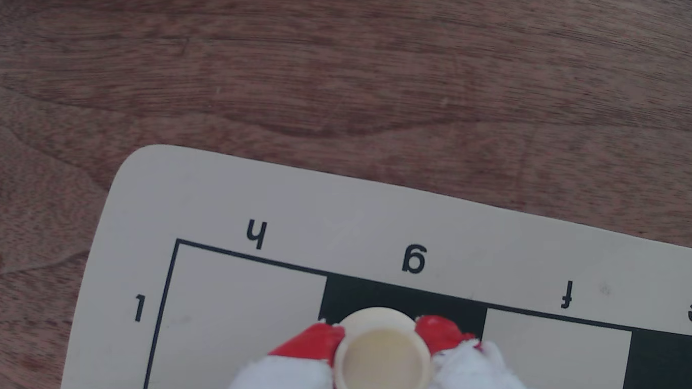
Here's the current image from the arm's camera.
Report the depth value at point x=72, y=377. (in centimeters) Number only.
13.9
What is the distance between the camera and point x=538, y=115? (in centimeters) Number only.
15.3
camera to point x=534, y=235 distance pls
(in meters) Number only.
0.144
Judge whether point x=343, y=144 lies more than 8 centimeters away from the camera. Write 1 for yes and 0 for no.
1
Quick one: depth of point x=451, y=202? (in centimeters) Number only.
14.7
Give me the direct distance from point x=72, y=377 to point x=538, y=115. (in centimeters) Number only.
13.7
